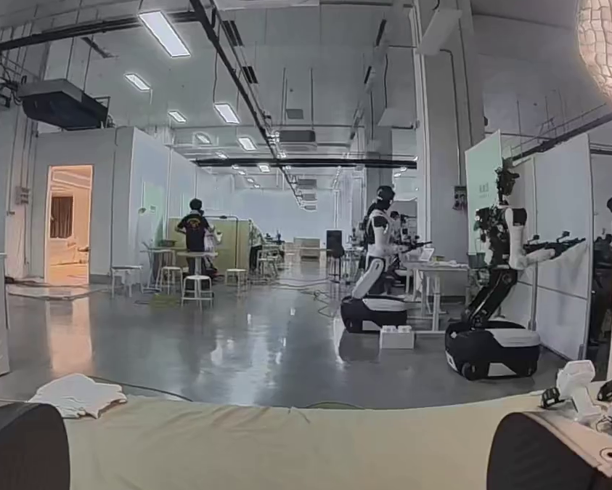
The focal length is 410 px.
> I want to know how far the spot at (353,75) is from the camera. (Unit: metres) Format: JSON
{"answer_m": 8.052}
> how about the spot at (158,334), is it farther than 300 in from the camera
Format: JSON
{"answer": false}
